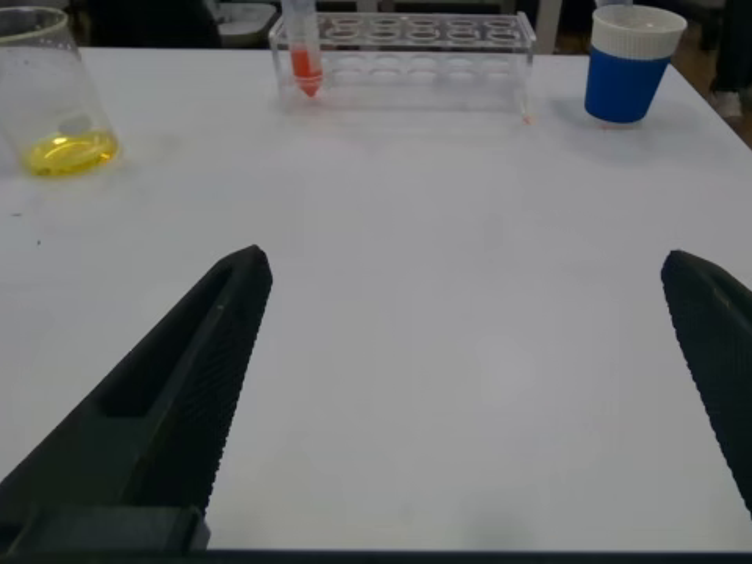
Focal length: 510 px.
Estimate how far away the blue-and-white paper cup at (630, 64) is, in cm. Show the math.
True span ≈ 6.2 cm
Edge pixels: (591, 61), (664, 68)
Span in pixels = sqrt((664 - 591)^2 + (68 - 61)^2) = 73 px
Depth = focal length * true span / span in pixels = 510 * 6.2 / 73 = 43.3 cm
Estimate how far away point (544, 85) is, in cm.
55.6
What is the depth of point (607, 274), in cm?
33.4
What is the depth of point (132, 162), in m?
0.432
